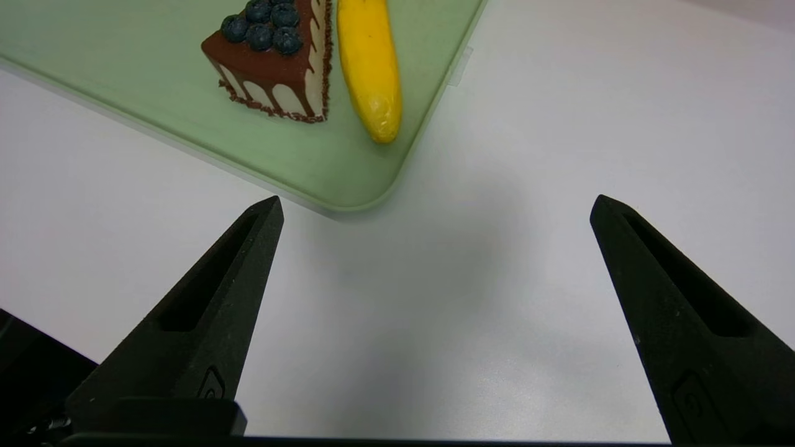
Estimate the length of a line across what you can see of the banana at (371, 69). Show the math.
True size ~ 3.2 cm
Edge pixels: (344, 75), (398, 65)
Size in pixels = sqrt((398 - 344)**2 + (75 - 65)**2) = 55 px
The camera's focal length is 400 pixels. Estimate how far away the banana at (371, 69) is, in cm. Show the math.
Distance from the camera = focal length * true size / size in pixels = 400 * 3.2 / 55 = 23.3 cm
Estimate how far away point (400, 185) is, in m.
0.252
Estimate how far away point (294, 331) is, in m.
0.238
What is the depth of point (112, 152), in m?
0.272
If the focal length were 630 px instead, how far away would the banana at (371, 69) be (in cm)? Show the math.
Distance from the camera = focal length * true size / size in pixels = 630 * 3.2 / 55 = 36.7 cm
